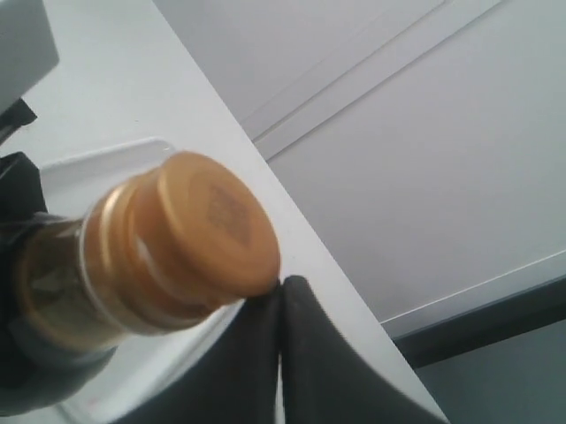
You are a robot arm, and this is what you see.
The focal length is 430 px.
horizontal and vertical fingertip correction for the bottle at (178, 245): 2 cm left and 3 cm up
